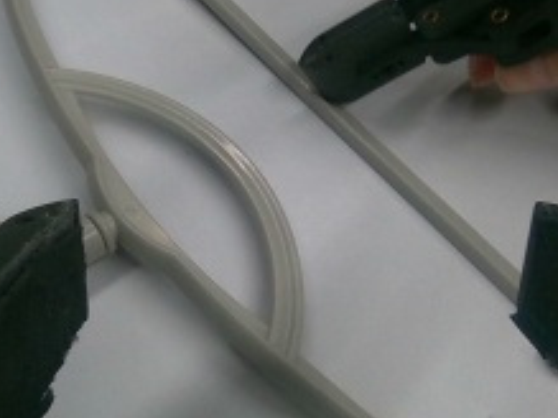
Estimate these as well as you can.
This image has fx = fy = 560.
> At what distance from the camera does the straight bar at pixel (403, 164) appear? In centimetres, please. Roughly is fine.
21 centimetres
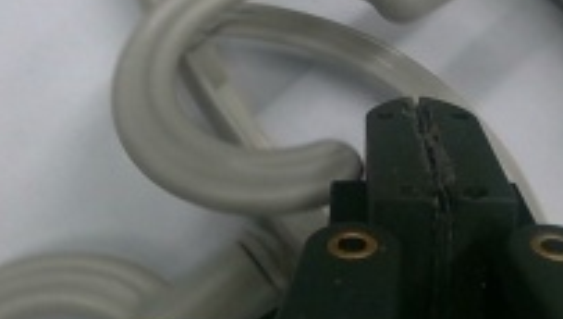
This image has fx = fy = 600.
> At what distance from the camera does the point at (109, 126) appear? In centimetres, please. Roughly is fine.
15 centimetres
